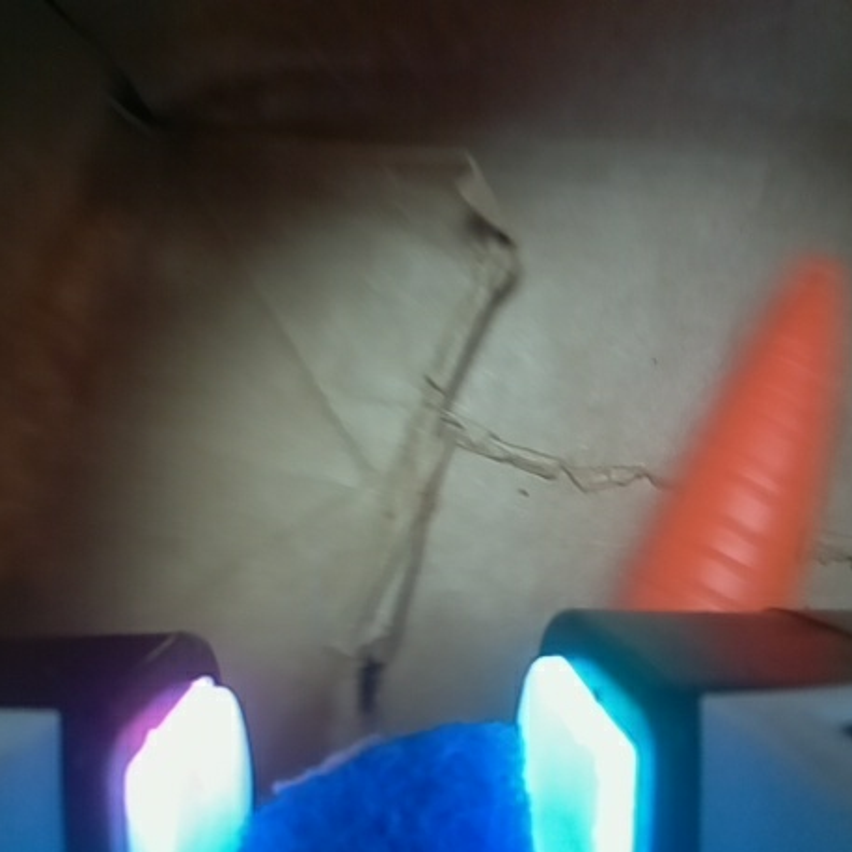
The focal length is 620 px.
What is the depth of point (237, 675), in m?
0.14
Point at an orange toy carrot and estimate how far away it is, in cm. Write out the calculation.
Location: (744, 467)
Endpoints: (703, 421), (823, 480)
Span in pixels = sqrt((823 - 703)**2 + (480 - 421)**2) = 134 px
True span ~ 2.6 cm
Depth = focal length * true span / span in pixels = 620 * 2.6 / 134 = 12.0 cm
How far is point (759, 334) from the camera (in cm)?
12.2
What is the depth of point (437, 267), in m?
0.14
